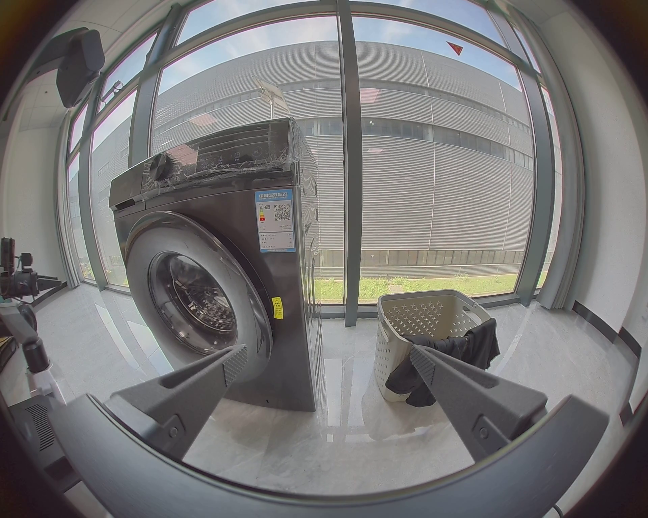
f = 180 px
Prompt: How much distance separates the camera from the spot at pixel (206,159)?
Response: 25.3 centimeters

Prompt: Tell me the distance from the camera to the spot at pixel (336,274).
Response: 99.0 centimeters

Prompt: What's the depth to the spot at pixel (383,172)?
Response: 80.8 centimeters

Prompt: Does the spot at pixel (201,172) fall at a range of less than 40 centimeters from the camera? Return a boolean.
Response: true

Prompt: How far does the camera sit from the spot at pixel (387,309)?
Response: 63.1 centimeters

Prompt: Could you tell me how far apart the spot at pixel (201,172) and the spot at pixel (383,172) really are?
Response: 80.7 centimeters

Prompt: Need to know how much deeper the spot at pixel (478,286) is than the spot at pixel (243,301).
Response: 69.4 centimeters

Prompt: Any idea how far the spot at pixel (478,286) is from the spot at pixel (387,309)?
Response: 91.9 centimeters

